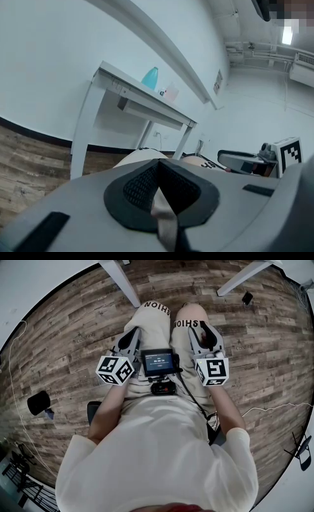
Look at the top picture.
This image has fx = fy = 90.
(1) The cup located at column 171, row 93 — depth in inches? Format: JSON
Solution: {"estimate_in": 21.4}
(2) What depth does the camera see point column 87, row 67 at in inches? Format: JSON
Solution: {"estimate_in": 24.7}
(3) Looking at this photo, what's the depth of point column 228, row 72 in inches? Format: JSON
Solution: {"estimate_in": 85.4}
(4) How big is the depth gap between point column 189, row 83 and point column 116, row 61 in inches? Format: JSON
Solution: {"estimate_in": 29.7}
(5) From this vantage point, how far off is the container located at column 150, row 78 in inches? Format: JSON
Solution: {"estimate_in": 17.0}
